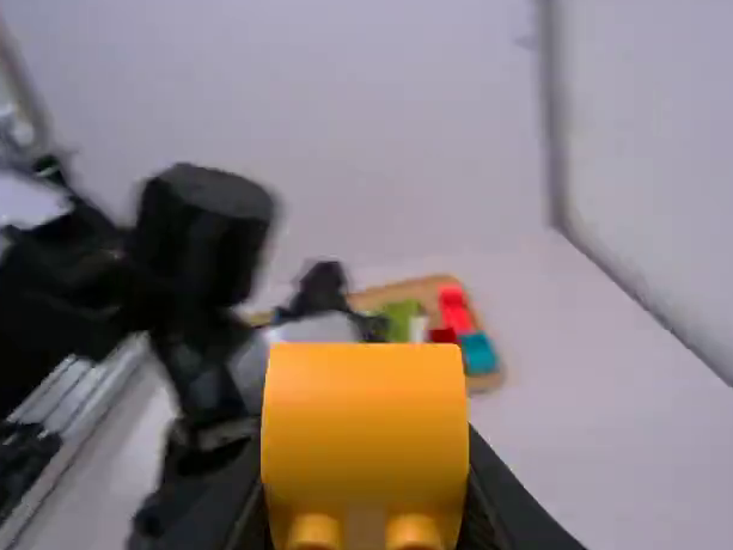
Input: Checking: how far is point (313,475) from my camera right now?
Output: Approximately 7.1 centimeters.
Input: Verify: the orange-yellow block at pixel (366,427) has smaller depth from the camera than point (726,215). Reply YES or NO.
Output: YES.
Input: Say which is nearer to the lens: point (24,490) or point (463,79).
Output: Point (24,490).
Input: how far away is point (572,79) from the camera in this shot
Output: Approximately 71.2 centimeters.
